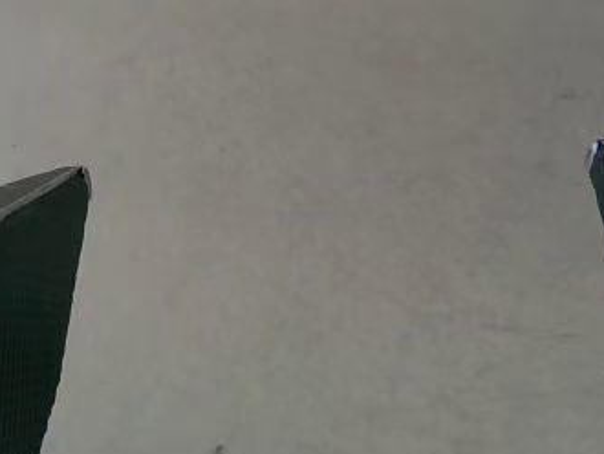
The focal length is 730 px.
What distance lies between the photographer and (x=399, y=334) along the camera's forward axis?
230mm

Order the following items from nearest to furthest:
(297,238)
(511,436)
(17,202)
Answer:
(17,202) → (511,436) → (297,238)

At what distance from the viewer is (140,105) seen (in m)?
0.301

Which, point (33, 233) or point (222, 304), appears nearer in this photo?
point (33, 233)

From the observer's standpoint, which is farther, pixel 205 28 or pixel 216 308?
pixel 205 28

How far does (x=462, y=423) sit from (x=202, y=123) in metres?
0.153

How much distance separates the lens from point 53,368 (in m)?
0.088

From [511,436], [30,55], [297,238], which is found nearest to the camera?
[511,436]

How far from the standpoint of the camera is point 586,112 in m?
0.289

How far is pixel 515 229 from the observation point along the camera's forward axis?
254mm

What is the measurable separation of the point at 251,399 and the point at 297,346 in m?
0.022

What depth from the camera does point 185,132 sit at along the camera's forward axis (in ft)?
0.950

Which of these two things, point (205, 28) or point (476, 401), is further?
point (205, 28)

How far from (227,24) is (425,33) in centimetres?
9.2

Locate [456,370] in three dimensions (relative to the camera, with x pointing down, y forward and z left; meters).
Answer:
(0.042, 0.221, -0.045)

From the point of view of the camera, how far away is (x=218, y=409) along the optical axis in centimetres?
21.6

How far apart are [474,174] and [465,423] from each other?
9.6 centimetres

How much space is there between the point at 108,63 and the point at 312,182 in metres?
0.119

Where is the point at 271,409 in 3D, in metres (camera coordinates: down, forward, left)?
(0.052, 0.216, 0.009)

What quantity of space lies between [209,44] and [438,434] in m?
0.199

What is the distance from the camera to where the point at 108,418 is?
216 mm

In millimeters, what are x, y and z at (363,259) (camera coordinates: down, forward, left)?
(10, 248, -20)

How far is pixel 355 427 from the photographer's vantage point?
21.2 centimetres
